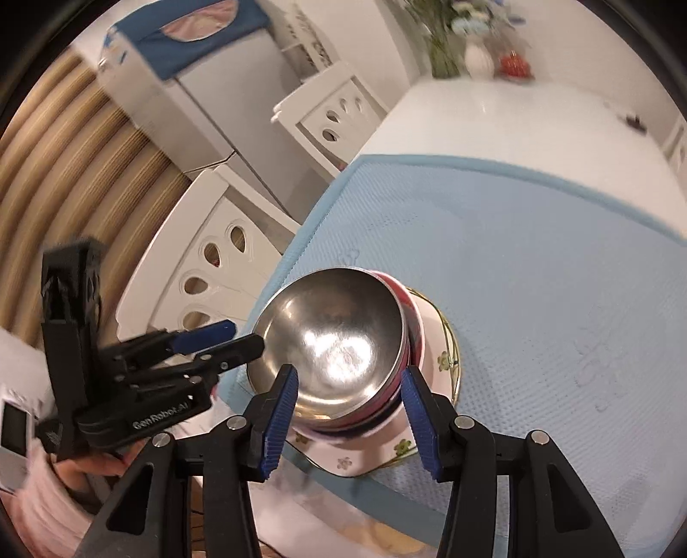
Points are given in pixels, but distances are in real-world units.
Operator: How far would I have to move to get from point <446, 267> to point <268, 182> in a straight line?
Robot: approx. 33.7 in
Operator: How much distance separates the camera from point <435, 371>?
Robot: approx. 7.7 in
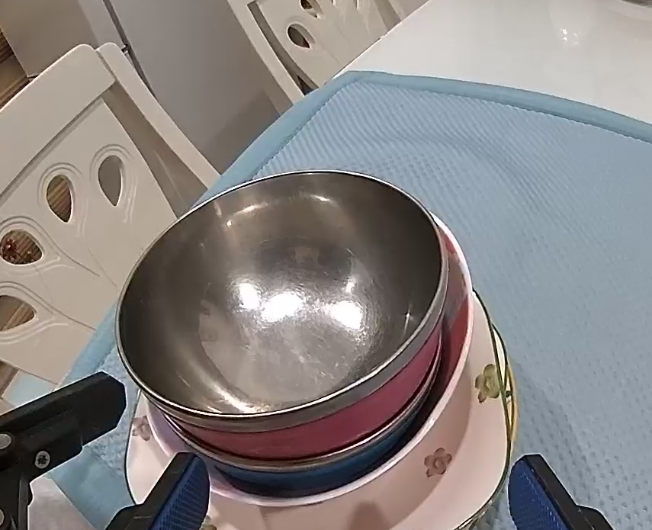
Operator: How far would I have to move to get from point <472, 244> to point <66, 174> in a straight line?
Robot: approx. 13.9 in
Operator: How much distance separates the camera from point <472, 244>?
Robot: approx. 11.6 in
